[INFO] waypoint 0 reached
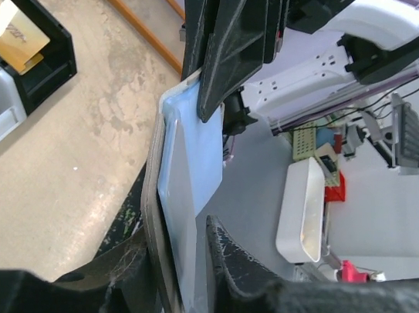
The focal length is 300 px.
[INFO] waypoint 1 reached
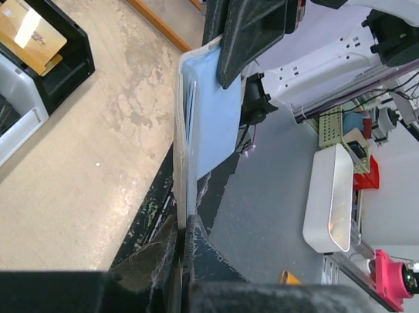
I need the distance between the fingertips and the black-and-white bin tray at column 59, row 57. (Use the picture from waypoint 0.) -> 41.7 cm
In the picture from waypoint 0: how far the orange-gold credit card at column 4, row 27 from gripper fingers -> 42.6 cm
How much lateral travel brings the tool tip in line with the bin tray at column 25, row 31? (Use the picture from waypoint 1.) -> left 24.0 cm
